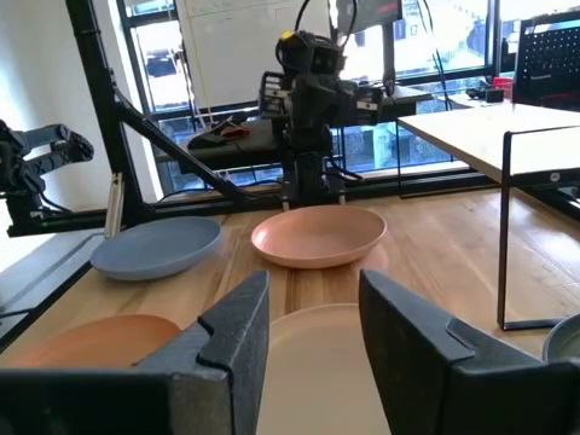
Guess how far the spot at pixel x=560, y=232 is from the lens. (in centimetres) 52.9 cm
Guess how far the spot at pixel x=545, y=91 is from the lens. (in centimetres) 224.1 cm
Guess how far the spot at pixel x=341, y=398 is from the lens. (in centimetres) 31.3 cm
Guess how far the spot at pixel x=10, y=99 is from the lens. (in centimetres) 241.4 cm
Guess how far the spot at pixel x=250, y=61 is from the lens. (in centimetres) 296.7 cm
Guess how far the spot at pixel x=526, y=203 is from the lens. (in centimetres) 63.7 cm
